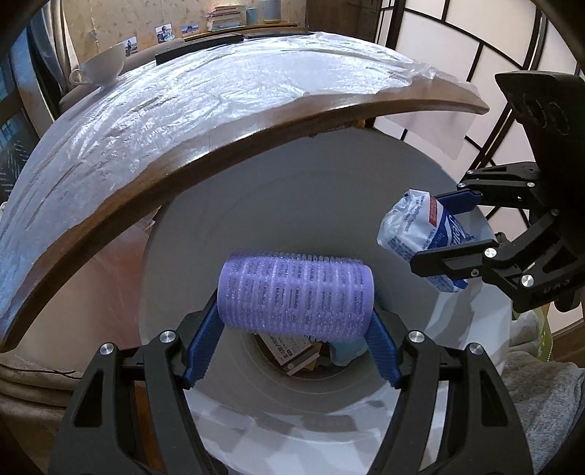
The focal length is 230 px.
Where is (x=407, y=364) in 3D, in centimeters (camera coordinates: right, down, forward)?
(4.1, 4.3, 6.2)

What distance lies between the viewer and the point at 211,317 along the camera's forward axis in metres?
0.09

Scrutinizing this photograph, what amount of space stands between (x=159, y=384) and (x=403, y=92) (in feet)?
0.82

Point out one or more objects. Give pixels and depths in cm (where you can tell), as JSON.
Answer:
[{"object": "purple hair roller", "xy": [294, 294], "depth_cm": 9.7}, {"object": "wooden table", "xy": [256, 120], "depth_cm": 11.0}, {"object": "white cup", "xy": [104, 67]}, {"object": "paper screen", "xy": [457, 54]}, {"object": "white round bin", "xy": [219, 234], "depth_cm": 15.8}]

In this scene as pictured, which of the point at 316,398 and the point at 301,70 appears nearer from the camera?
the point at 301,70

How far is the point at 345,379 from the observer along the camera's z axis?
0.25 meters

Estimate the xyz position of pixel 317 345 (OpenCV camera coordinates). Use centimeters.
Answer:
(3.6, 14.1, 27.9)

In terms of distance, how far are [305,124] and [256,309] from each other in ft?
0.33

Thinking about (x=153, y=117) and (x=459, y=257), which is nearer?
(x=459, y=257)

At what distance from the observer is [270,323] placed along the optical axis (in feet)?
0.32

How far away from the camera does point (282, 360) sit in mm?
266

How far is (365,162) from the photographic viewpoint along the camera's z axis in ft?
0.62

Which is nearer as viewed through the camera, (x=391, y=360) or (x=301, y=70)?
(x=391, y=360)

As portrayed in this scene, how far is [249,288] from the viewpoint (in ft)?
0.32

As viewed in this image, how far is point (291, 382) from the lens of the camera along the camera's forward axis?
0.24 m

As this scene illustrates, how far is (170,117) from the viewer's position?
0.386 ft

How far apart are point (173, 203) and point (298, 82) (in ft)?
0.43
